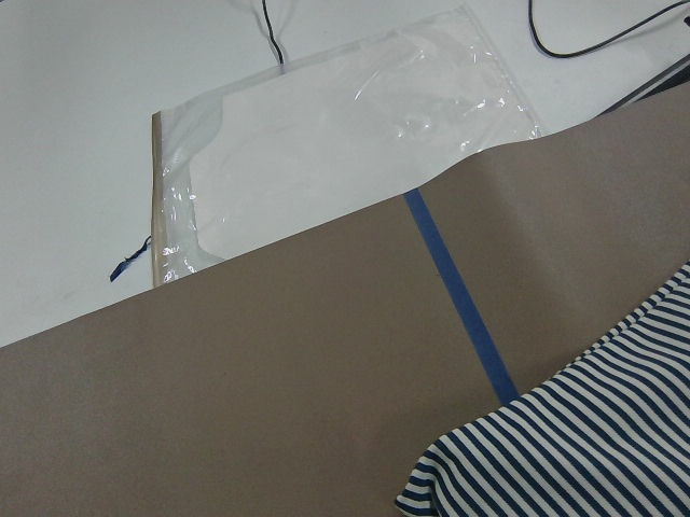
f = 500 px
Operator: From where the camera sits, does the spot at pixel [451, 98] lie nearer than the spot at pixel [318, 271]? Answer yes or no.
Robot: No
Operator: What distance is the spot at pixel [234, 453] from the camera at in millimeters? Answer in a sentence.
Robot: The photo places the spot at pixel [234, 453] at a depth of 273 millimeters.
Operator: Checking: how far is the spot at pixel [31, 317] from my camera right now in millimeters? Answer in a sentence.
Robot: The spot at pixel [31, 317] is at a depth of 479 millimeters.
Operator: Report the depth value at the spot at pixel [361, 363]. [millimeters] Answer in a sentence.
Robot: Relative to the camera, the spot at pixel [361, 363] sits at a depth of 280 millimeters.
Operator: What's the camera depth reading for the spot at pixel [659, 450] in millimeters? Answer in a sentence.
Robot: The distance between the lens and the spot at pixel [659, 450] is 213 millimeters.
